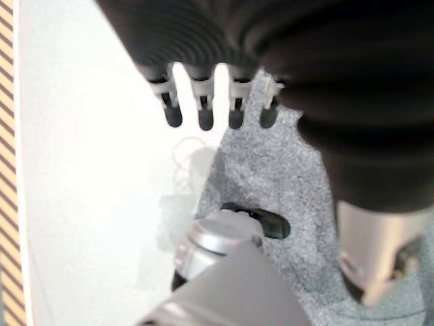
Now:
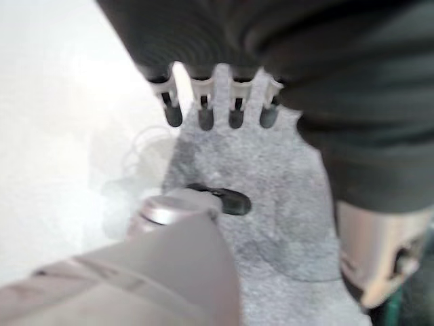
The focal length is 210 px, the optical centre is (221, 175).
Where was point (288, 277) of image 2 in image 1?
[332, 311]
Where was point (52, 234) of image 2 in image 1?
[99, 246]
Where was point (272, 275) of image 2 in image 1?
[313, 307]
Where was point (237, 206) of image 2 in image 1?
[274, 229]
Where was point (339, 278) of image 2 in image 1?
[392, 318]
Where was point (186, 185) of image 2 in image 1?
[223, 205]
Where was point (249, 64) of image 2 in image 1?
on the gripper
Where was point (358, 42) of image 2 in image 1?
on the gripper
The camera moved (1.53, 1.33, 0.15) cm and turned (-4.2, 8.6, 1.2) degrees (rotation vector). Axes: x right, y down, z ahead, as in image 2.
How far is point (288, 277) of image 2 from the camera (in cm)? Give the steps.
Match in image 1: (332, 311)
Lens distortion: small
Without the rotation = (332, 311) rotated by (4.2, -8.6, -1.2) degrees = (293, 281)
Shift in x = 293 - 288 = 5 px, too small to triangulate
Estimated depth ~ 64.7 cm
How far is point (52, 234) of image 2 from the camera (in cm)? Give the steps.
Match in image 1: (99, 246)
Lens distortion: small
Without the rotation = (99, 246) rotated by (4.2, -8.6, -1.2) degrees = (58, 239)
Shift in x = 58 - 52 = 6 px, too small to triangulate
Estimated depth ~ 60.7 cm
